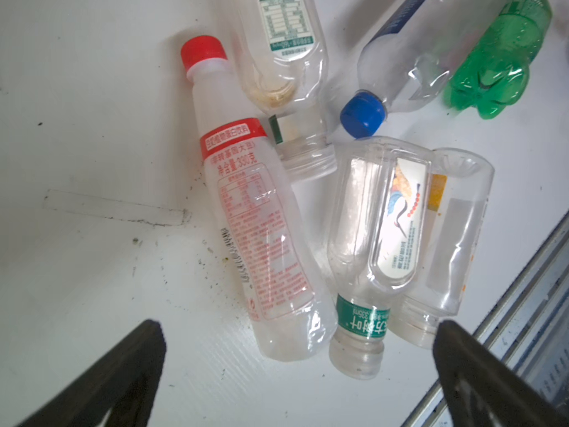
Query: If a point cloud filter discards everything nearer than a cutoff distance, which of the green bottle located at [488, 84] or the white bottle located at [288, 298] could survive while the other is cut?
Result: The green bottle.
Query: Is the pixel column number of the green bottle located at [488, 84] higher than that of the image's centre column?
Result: Yes.
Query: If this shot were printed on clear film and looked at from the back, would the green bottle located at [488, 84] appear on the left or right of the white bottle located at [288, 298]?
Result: Left.
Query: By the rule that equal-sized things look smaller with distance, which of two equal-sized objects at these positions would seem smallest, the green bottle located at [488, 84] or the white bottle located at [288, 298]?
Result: The green bottle.
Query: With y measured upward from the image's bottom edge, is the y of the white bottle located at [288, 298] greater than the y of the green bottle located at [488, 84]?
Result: No.
